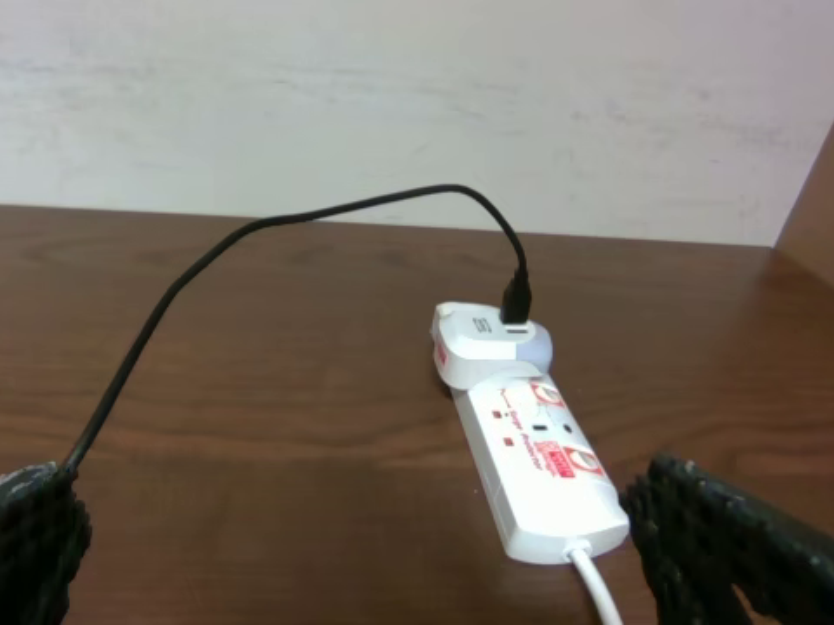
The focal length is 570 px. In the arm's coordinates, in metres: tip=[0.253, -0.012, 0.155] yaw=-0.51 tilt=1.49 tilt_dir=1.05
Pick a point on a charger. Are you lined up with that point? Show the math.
Charger: at (562, 519)
Going straight down, the gripper lands: below the picture
Offset right in the picture ≈ 0.106 m
Offset up in the picture ≈ 0.111 m
Picture right, in the arm's axes = (cos(yaw), sin(yaw)) = (cos(-0.51), sin(-0.51)) = (0.873, -0.488)
Picture up, in the arm's axes = (-sin(yaw), cos(yaw)) = (0.488, 0.873)
Move = offset right × picture right + offset up × picture up = 0.106 × (0.873, -0.488) + 0.111 × (0.488, 0.873) = (0.147, 0.045) m
Goal = tip + move = (0.253, -0.012) + (0.147, 0.045) = (0.400, 0.033) m
Length of the move = √(0.147² + 0.045²) = 0.154 m
Lined up (within 0.02 m)? 0.154 ≥ 0.02, so no
